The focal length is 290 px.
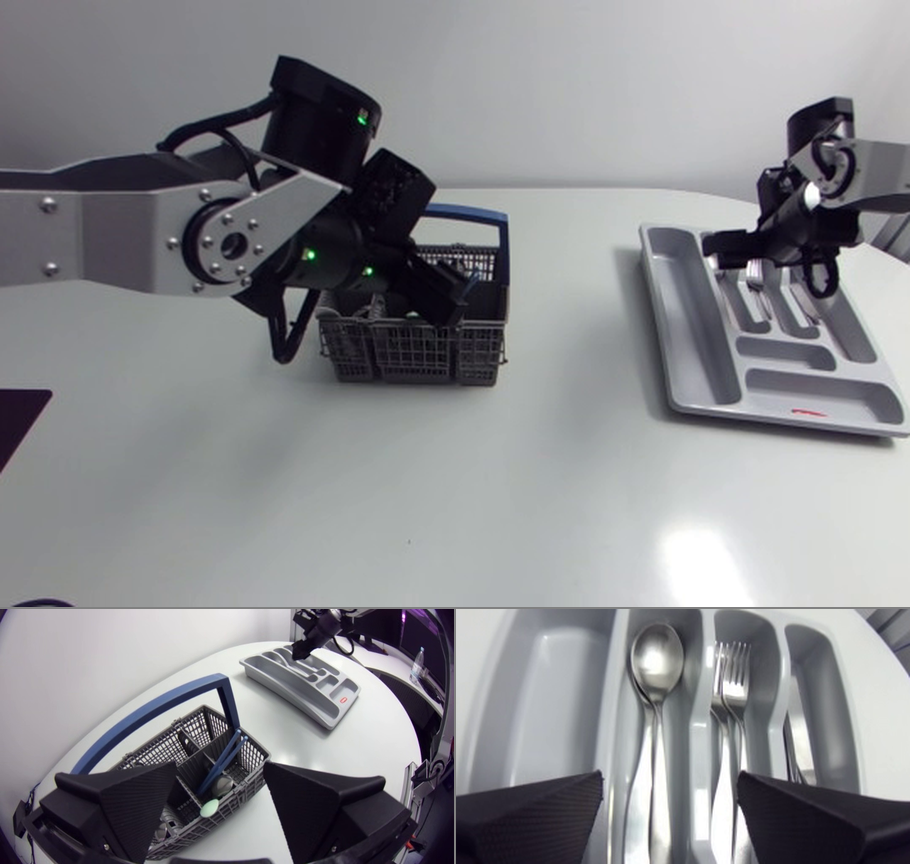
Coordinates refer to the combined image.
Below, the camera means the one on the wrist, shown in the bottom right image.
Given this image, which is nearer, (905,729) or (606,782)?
(606,782)

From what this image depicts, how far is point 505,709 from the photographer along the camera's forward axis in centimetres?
17.7

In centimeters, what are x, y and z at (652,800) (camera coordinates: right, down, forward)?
(-2.1, 4.6, 20.5)

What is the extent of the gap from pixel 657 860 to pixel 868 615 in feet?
2.89

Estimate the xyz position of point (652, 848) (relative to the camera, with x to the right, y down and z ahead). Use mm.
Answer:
(-21, 79, 195)

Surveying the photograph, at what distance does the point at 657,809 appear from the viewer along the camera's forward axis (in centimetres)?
20.4

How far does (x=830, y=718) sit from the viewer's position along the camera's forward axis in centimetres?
23.8

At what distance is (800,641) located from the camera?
0.25m

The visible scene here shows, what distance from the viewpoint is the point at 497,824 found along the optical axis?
47 mm

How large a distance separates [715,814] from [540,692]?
166 mm

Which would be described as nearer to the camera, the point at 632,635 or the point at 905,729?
the point at 632,635

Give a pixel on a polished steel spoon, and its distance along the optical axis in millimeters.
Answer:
(657,654), 224 millimeters

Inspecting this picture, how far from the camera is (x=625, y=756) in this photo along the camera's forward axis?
0.21 metres

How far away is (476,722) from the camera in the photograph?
142 millimetres

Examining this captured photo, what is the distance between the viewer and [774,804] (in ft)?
0.28

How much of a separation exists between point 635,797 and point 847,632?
360mm

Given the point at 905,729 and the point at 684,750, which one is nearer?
the point at 684,750

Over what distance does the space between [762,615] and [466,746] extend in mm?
240
